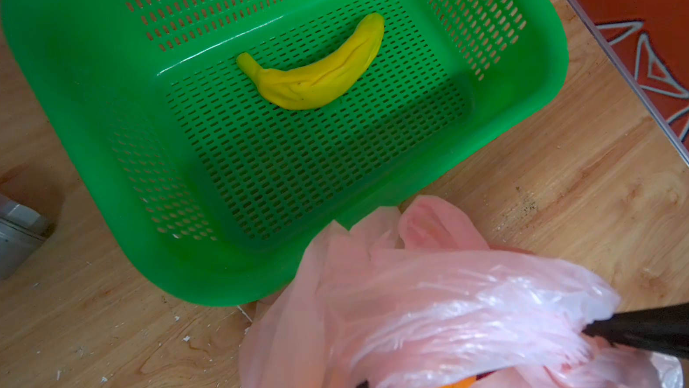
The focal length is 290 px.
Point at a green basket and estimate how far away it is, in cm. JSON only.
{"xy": [82, 124], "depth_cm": 17.2}
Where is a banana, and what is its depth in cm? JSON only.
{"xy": [322, 75], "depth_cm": 27.8}
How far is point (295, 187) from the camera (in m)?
0.29
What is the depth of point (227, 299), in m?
0.18
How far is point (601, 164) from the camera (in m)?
0.37
